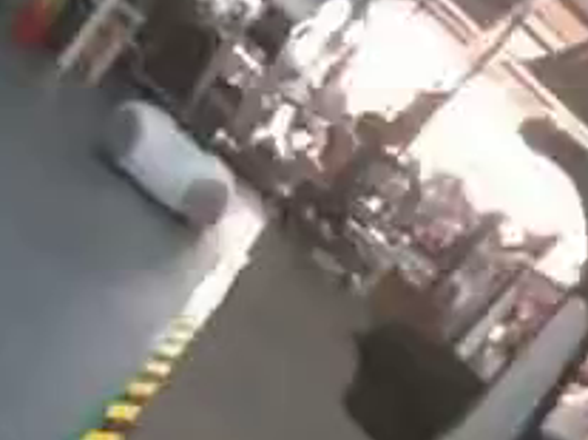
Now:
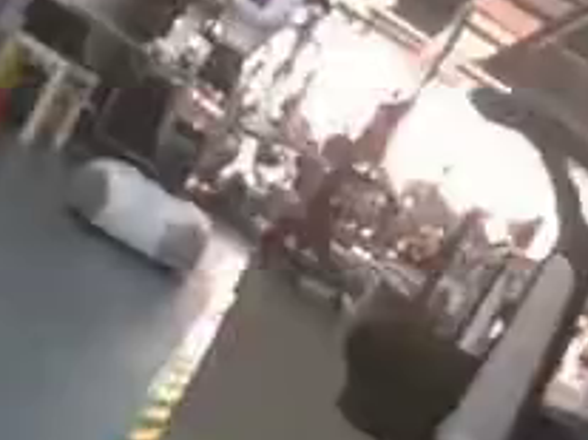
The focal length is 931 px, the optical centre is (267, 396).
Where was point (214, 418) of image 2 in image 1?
[214, 383]
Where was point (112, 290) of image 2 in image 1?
[127, 236]
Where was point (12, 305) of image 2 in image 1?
[30, 236]
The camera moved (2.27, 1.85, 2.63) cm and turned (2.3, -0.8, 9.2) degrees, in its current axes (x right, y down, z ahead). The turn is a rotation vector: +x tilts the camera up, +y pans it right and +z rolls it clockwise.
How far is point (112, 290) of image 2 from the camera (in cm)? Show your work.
In image 1: (127, 236)
Lens distortion: small
With the camera's turn undone = (127, 236) rotated by (-2.3, 0.8, -9.2) degrees = (120, 298)
Parallax in x = 120 - 112 = 8 px, too small to triangulate
Estimated depth ≈ 280.4 cm
